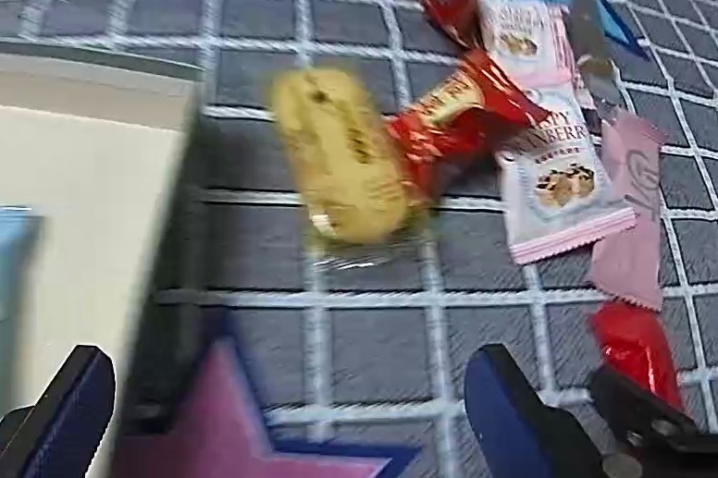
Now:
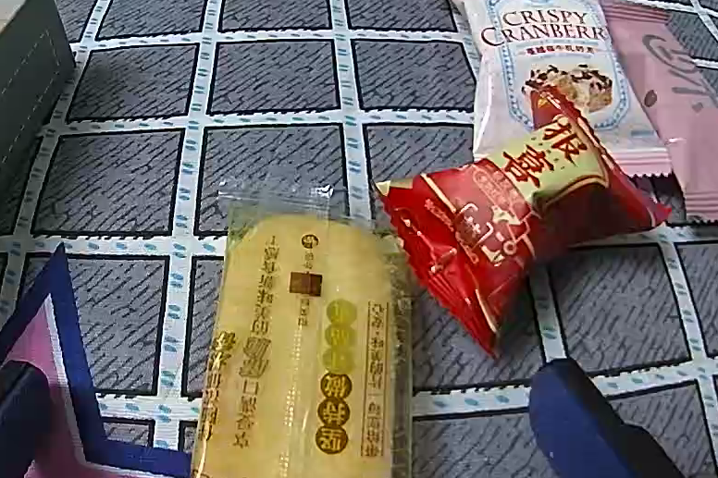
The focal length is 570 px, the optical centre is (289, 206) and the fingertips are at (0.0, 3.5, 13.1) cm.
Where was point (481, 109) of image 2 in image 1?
[509, 201]
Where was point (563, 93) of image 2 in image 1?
[561, 189]
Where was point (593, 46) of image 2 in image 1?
[586, 146]
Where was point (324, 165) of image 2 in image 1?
[405, 240]
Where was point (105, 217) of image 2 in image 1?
[253, 277]
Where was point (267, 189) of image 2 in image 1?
[370, 258]
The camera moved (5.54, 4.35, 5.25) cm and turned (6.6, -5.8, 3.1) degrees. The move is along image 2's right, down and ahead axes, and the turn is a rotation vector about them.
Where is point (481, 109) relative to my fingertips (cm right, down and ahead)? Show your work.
Match in image 1: (509, 201)
Lens distortion: small
Corrected for the turn = (509, 201) rotated by (-6.6, 5.8, -3.1) degrees = (581, 254)
Disparity in y = 254 − 109 = 145 px
Pixels from centre = 254 − 206 = 48 px
Depth = (focal length × move down − pixels from centre × move ahead) ÷ disparity = (570 × 4.35 − 48 × 5.25) ÷ 145 = (2479.5 − 252) ÷ 145 = 2227.5 ÷ 145 = 15.4 cm
Right of the camera ≈ 5.5 cm
Down from the camera ≈ -2.8 cm
Offset = (right, down, depth) − fingertips = (5.5, -2.8, 15.4) − (0.0, 3.5, 13.1) = (5.5, -6.3, 2.3) cm
Between the fingers? no
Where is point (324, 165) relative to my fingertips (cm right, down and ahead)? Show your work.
Match in image 1: (405, 240)
Lens distortion: small
Corrected for the turn = (405, 240) rotated by (-6.6, 5.8, -3.1) degrees = (472, 300)
Disparity in x = 472 − 324 = 148 px
Pixels from centre = 472 − 289 = 183 px
Depth = (focal length × move right − pixels from centre × move ahead) ÷ disparity = (570 × 5.54 − 183 × 5.25) ÷ 148 = (3157.8 − 960.75) ÷ 148 = 2197.05 ÷ 148 = 14.8 cm
Right of the camera = (x − centre x) × depth ÷ focal length = (324 − 289) × 14.8 ÷ 570 = 0.9 cm
Down from the camera = (y − centre y) × depth ÷ focal length = (165 − 206) × 14.8 ÷ 570 = -1.1 cm
Offset = (right, down, depth) − fingertips = (0.9, -1.1, 14.8) − (0.0, 3.5, 13.1) = (0.9, -4.6, 1.7) cm
Between the fingers? no
